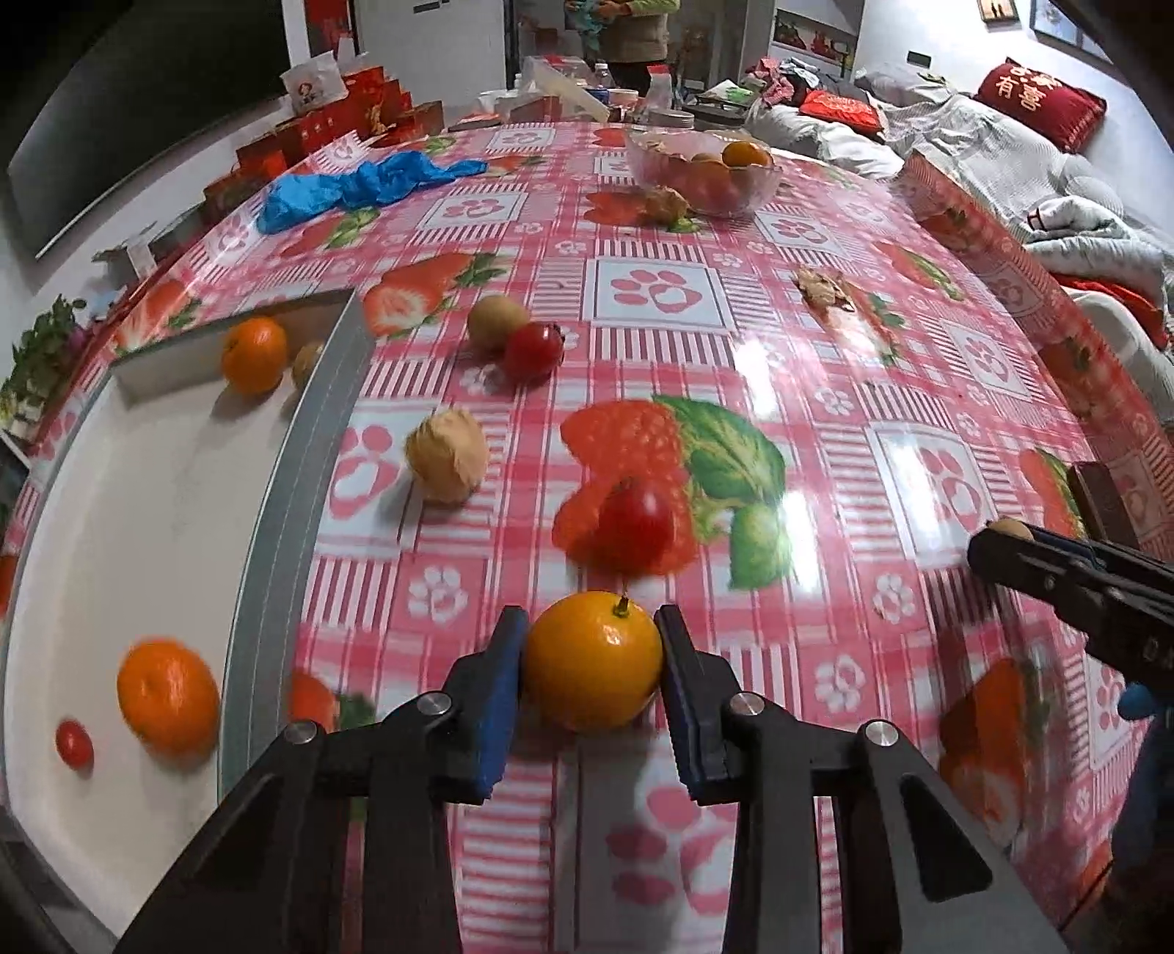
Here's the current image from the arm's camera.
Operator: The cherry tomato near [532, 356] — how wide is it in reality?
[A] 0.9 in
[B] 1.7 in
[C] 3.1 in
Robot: A
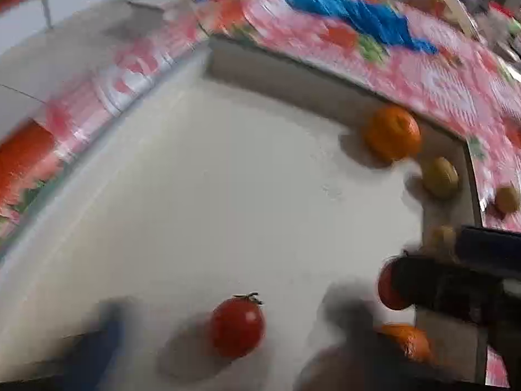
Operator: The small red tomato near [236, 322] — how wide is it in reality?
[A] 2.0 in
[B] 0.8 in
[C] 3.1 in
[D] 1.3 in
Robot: B
